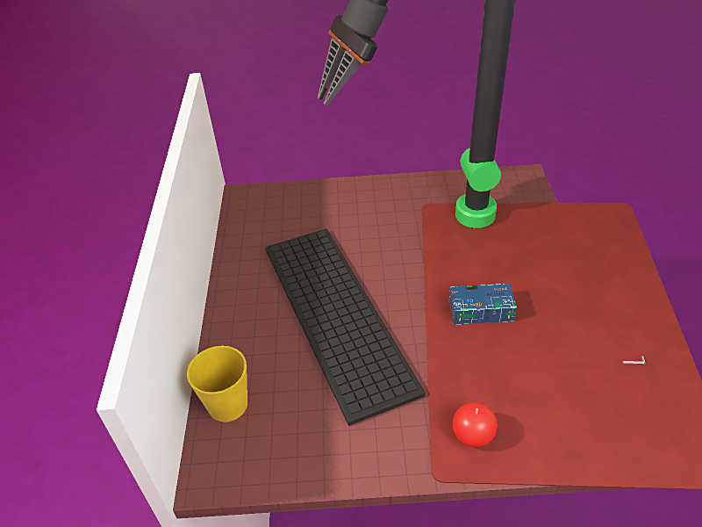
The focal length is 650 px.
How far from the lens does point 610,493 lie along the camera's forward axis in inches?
70.93

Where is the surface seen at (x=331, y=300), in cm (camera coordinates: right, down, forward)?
(-3.5, 6.7, 116.6)

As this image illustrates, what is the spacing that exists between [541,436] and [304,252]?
0.550 metres

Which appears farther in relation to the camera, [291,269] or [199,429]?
[291,269]

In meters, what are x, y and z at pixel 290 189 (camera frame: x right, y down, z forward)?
(-0.134, -0.163, 1.433)

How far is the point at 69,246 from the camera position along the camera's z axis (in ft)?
8.754

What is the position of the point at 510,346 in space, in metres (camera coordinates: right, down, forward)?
(0.265, 0.138, 1.087)

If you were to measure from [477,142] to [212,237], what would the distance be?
54.4cm

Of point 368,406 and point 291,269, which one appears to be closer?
point 368,406

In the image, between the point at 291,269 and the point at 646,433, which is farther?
the point at 291,269

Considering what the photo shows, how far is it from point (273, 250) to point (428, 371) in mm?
398

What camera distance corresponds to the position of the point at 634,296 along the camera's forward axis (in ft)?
3.785

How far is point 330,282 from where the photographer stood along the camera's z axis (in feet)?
3.922

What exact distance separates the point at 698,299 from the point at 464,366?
5.294 feet

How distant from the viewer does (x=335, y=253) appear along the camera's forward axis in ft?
4.105

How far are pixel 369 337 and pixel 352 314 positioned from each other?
60mm

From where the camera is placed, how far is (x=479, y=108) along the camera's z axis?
3.747 ft

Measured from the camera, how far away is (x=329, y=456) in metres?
0.960

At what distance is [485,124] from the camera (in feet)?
3.793

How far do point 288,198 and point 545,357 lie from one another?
0.640m

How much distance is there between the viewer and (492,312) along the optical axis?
110.7 cm
